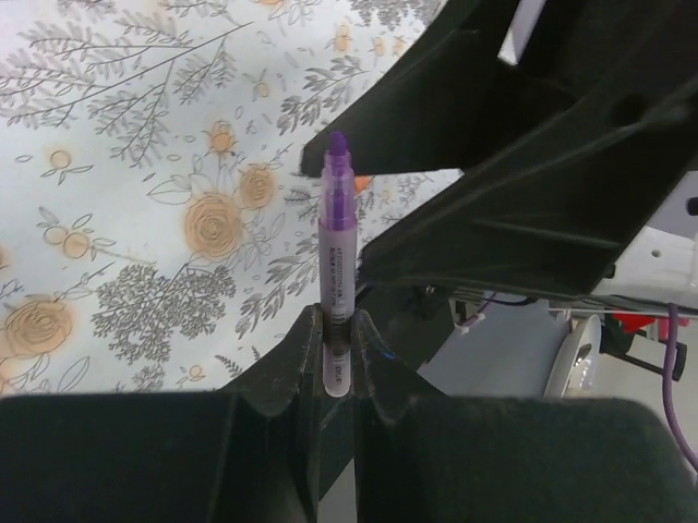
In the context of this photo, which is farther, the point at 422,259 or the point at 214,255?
the point at 214,255

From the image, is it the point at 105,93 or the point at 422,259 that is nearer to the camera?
the point at 422,259

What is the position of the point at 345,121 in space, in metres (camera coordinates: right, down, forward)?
(0.002, -0.054, 0.159)

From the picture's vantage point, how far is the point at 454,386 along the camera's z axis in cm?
51.5

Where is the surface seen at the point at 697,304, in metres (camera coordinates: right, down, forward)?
(0.308, 0.034, 0.364)

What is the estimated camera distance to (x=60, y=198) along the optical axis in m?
0.205

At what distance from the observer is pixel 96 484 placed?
0.097ft

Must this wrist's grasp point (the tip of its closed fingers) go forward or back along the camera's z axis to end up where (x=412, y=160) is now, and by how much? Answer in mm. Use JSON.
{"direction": "forward", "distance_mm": 33}

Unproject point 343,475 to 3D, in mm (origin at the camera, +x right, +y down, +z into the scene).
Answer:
(2, 186, 377)

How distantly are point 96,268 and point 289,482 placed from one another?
20.1 cm

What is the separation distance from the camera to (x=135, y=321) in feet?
0.777

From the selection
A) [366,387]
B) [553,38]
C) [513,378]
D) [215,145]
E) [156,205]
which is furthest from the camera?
[513,378]

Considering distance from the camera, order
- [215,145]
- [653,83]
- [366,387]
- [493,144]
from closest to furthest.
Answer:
[366,387] → [653,83] → [493,144] → [215,145]

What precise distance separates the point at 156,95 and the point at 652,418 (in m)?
0.259

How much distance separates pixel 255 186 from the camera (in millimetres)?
286

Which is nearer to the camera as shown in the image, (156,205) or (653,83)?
(653,83)

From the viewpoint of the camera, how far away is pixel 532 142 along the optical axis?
115 mm

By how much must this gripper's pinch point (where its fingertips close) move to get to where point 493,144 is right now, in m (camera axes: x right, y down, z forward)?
(0.065, -0.069, 0.029)

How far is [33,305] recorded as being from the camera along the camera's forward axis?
202 millimetres

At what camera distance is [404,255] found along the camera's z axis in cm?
12.3

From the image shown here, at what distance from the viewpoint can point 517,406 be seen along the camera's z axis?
33 millimetres

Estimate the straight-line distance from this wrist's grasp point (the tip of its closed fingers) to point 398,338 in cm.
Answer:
28.1

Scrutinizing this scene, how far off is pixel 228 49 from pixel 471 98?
0.540 ft

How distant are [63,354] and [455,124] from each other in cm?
21.7

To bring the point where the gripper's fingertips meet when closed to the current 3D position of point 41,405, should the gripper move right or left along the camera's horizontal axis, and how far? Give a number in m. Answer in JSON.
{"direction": "left", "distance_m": 0.022}

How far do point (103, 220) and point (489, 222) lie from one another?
0.631ft

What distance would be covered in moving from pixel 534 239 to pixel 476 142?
0.221 ft
